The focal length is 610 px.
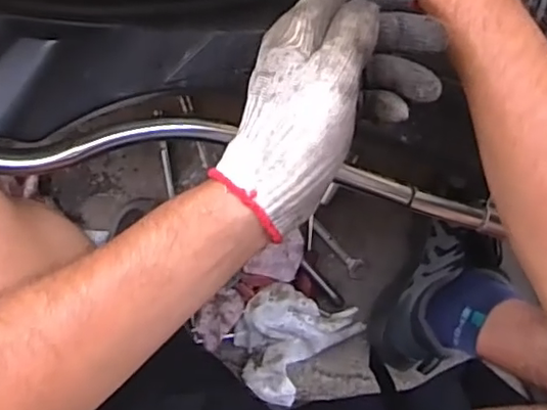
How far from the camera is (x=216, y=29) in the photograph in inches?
16.20

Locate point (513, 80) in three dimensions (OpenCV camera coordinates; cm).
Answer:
(14.0, -7.3, 35.4)

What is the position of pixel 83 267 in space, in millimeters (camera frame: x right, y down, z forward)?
(-98, 32, 317)

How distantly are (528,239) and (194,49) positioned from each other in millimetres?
246

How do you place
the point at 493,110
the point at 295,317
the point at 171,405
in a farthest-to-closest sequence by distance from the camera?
the point at 295,317 → the point at 171,405 → the point at 493,110

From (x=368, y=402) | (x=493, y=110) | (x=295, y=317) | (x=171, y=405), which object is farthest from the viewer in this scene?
(x=295, y=317)

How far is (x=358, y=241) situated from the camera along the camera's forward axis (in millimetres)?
844

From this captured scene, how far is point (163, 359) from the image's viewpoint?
0.43 meters

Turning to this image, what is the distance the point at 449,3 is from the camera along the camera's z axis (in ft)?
1.20

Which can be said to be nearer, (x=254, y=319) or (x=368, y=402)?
(x=368, y=402)

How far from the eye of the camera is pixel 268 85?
31.0 cm

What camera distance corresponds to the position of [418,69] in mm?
340

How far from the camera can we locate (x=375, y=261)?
2.744ft

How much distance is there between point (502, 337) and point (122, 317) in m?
0.45

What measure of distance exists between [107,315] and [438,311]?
49.1 centimetres

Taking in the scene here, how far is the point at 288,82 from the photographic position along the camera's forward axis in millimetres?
304

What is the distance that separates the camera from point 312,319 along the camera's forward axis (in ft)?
2.54

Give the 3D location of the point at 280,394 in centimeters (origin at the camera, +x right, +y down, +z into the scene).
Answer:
(1.0, 24.6, 79.2)

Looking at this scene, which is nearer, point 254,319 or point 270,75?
point 270,75

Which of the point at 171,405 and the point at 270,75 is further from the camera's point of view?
the point at 171,405

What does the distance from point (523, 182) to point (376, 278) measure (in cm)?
48.6

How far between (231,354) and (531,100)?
57.1 centimetres

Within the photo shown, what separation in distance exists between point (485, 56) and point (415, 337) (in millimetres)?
433
